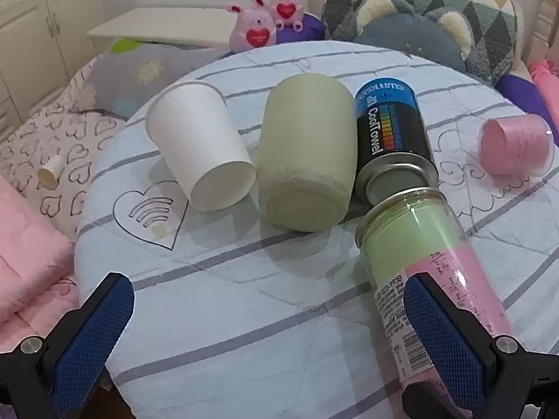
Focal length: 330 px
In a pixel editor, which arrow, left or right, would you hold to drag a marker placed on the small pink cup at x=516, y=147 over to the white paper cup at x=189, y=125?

Left

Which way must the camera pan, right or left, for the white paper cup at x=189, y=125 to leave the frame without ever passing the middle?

Right

